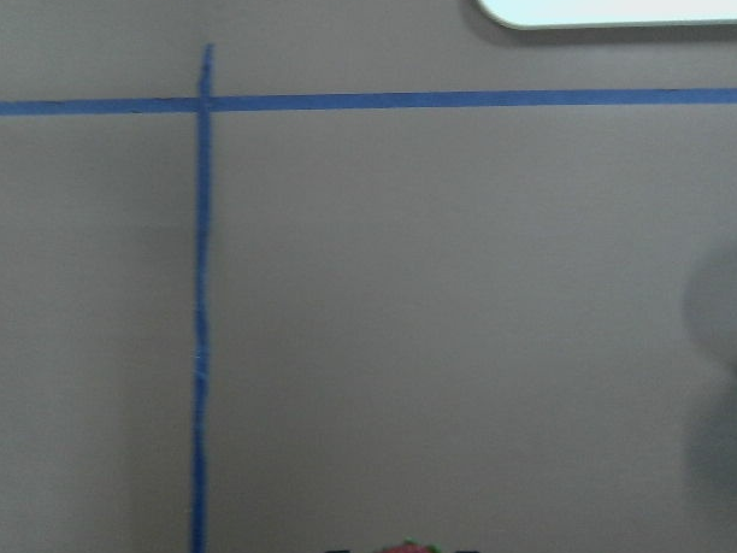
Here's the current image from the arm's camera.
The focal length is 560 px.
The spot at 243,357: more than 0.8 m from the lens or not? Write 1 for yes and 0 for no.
0

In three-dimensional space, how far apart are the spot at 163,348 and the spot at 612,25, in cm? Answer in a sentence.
The segment joining the spot at 163,348 and the spot at 612,25 has a length of 34.6 cm.

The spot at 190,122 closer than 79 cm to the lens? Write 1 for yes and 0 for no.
1

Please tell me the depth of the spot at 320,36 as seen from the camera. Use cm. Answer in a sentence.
The spot at 320,36 sits 35.4 cm from the camera.

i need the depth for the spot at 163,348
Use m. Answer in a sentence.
Seen from the camera, the spot at 163,348 lies at a depth of 0.351 m.

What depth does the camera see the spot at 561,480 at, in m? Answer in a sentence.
From where the picture was taken, the spot at 561,480 is about 0.347 m away.

